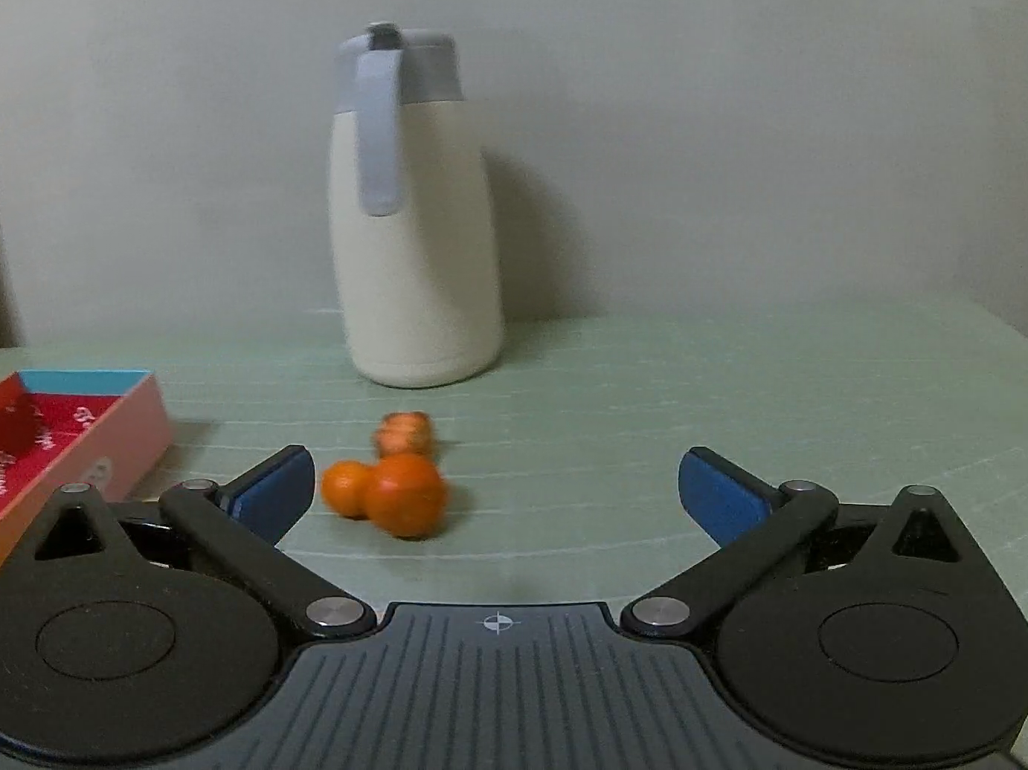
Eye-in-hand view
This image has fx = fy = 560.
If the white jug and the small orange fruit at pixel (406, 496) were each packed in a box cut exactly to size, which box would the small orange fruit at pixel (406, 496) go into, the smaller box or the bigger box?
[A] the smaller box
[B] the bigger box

A

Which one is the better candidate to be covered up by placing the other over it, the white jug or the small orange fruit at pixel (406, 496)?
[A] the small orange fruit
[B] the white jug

A

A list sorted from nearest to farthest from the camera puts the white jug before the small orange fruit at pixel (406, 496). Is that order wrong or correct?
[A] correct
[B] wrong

B

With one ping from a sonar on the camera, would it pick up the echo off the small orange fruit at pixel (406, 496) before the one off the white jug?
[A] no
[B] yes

B

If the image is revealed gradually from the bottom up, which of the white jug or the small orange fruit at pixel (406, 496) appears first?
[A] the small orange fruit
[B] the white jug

A

